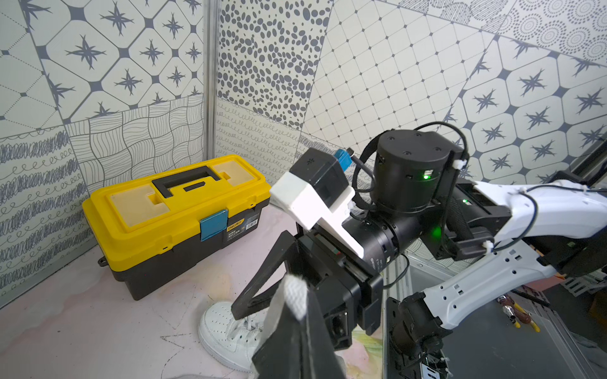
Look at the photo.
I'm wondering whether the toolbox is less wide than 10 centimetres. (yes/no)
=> No
